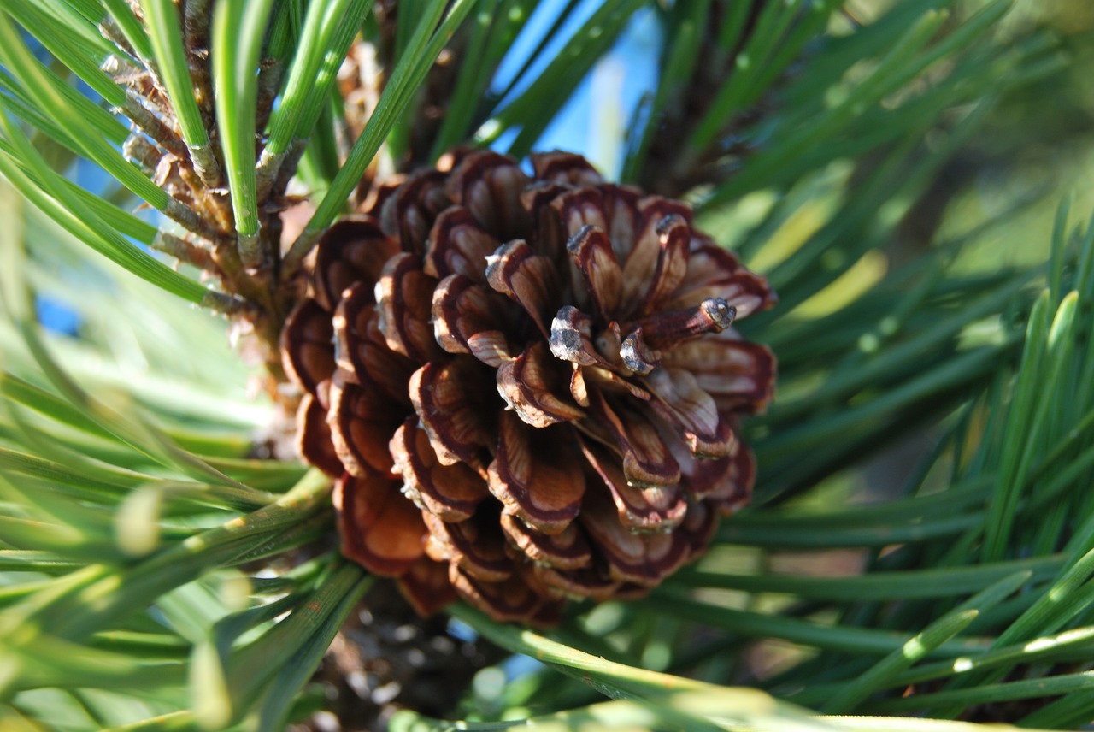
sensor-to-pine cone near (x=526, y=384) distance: 4.7 inches
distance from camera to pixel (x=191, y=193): 4.6 inches
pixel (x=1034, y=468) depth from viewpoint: 5.4 inches
